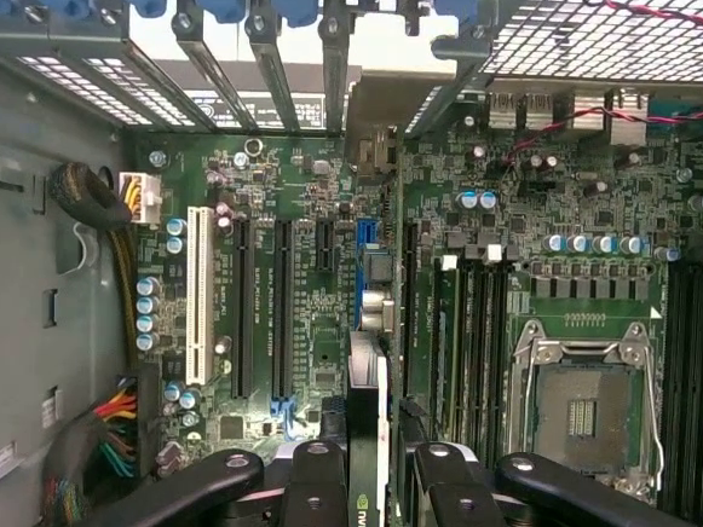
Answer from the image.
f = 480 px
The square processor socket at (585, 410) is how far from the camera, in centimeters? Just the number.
24.9
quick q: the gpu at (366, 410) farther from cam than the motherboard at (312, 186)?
No
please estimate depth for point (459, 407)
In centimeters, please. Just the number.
24.6
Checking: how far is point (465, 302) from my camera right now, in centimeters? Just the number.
24.3
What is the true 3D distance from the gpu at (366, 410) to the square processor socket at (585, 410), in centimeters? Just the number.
17.2
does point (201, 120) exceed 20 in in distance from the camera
No
